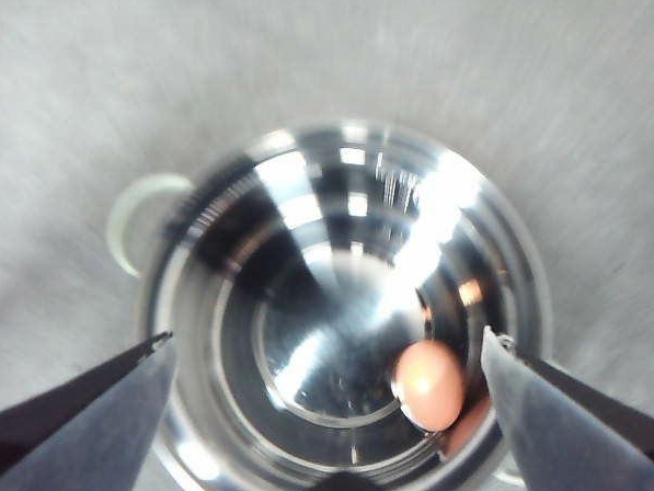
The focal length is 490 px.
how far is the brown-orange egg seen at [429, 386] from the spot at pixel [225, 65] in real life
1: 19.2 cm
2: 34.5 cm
2
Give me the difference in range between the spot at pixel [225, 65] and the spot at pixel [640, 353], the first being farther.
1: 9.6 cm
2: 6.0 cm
1
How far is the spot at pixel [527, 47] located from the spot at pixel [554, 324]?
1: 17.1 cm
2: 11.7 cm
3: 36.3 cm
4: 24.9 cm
4
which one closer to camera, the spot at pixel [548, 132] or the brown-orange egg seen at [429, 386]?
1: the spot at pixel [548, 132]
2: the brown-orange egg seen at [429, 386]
2
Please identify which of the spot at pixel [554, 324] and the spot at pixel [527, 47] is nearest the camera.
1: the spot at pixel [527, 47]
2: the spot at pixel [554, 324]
2
